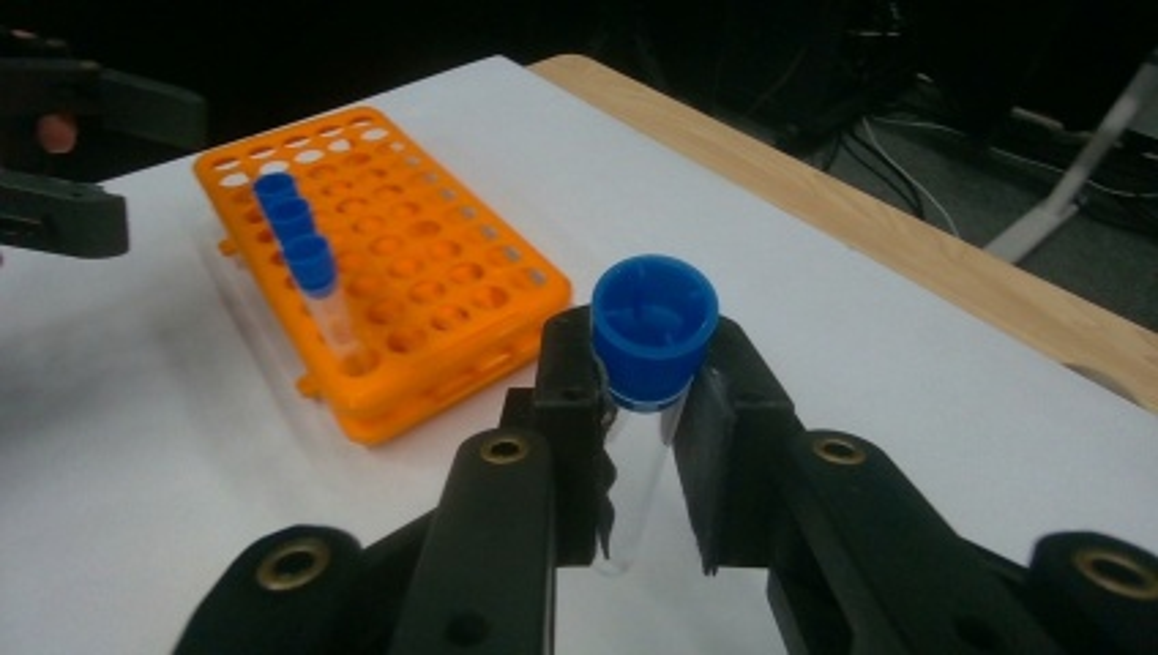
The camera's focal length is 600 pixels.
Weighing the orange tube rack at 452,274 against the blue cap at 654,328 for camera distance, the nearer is the blue cap.
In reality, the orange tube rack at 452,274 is 0.12 metres wide.
